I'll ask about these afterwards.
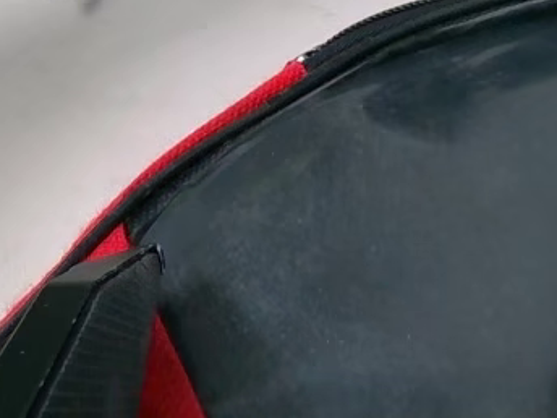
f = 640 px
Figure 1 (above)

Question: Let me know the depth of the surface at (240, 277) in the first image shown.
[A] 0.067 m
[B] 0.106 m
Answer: B

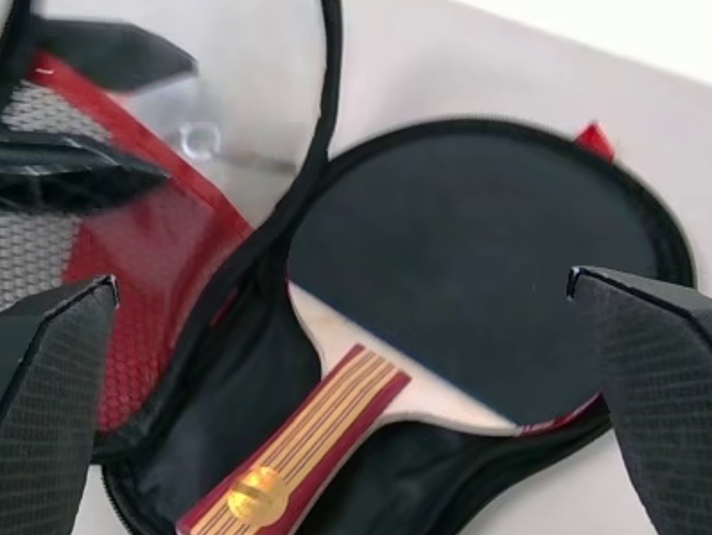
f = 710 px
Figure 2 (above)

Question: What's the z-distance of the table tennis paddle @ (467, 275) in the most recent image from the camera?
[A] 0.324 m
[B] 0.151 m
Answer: A

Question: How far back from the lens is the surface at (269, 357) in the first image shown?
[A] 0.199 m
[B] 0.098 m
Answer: B

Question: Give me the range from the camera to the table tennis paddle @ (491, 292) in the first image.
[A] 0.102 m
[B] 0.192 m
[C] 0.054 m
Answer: A

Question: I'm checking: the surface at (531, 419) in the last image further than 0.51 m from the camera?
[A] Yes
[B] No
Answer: B

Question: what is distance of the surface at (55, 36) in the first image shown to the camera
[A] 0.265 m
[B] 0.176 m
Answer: B

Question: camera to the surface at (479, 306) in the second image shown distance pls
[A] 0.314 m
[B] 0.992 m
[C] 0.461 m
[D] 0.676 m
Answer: A

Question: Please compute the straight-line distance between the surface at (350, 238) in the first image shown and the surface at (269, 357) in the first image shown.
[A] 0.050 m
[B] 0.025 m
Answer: B

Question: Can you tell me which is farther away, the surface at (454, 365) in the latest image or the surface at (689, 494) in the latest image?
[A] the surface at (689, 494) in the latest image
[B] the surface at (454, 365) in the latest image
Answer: B

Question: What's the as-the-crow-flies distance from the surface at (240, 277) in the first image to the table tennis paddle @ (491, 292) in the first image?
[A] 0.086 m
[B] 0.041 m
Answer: B

